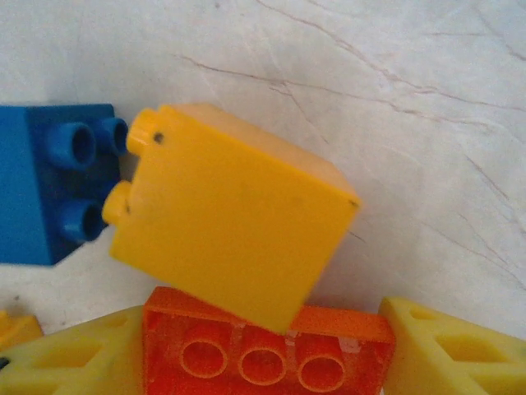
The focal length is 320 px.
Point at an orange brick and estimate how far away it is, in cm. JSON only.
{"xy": [246, 362], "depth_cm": 8.2}
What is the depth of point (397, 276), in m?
0.094
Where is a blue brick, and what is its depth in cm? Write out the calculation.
Location: (49, 193)
Edges: (63, 105), (63, 257)
Span in the image = 257 - 105 = 152 px
True span ≈ 3.2 cm
Distance from the camera = focal length * true span / span in the image = 320 * 3.2 / 152 = 6.7 cm
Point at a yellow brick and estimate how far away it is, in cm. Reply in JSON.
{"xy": [234, 226], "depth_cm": 6.0}
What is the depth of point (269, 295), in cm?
6.3
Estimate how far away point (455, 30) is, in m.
0.074
